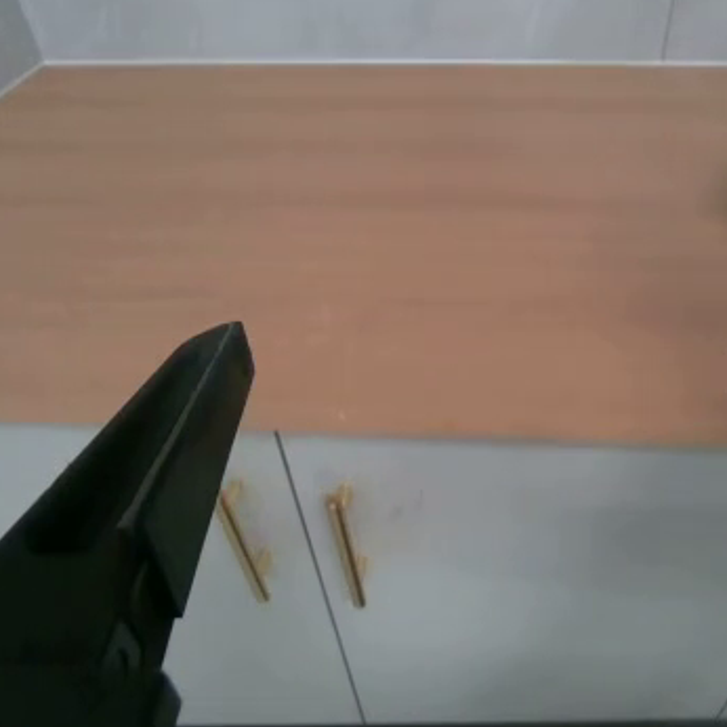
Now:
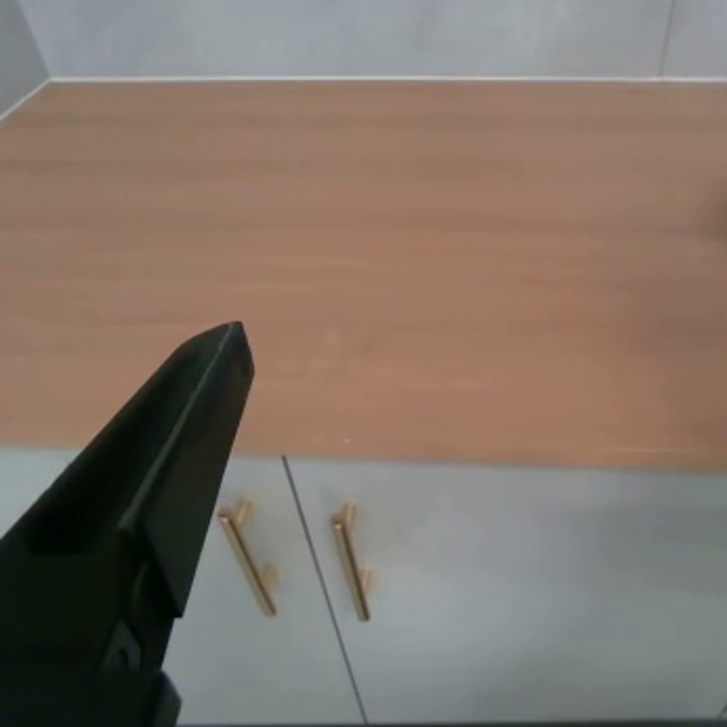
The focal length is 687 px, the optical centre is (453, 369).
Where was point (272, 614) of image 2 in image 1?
[265, 600]
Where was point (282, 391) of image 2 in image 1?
[276, 367]
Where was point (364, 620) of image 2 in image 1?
[360, 607]
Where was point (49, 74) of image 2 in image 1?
[42, 57]
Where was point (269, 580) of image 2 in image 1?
[262, 565]
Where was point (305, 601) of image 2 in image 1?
[300, 588]
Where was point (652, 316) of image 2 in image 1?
[655, 294]
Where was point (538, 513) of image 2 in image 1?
[539, 494]
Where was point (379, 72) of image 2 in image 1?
[378, 56]
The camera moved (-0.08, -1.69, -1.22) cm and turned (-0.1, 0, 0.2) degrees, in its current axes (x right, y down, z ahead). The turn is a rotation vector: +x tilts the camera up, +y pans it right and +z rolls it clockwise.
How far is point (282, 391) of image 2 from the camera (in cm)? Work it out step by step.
Match in image 1: (276, 367)
Lens distortion: small
Without the rotation = (276, 367) rotated by (0.1, 0, -0.2) degrees = (276, 366)
Parallax in y = 366 - 391 = -25 px
Pixels from centre = 366 - 369 = -3 px
Depth = (focal length * move down - pixels from centre * move ahead) / parallax = (687 * (-1.69) - (-3) * (-1.22)) / (-25) = (-1161.03 - 3.66) / (-25) = -1164.69 / (-25) = 46.6 cm
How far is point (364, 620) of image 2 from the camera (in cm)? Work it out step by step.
Match in image 1: (360, 607)
Lens distortion: small
Without the rotation = (360, 607) rotated by (0.1, 0, -0.2) degrees = (361, 606)
Parallax in y = 606 - 620 = -14 px
Pixels from centre = 606 - 369 = 237 px
Depth = (focal length * move down - pixels from centre * move ahead) / parallax = (687 * (-1.69) - 237 * (-1.22)) / (-14) = (-1161.03 - (-289.14)) / (-14) = -871.89 / (-14) = 62.3 cm
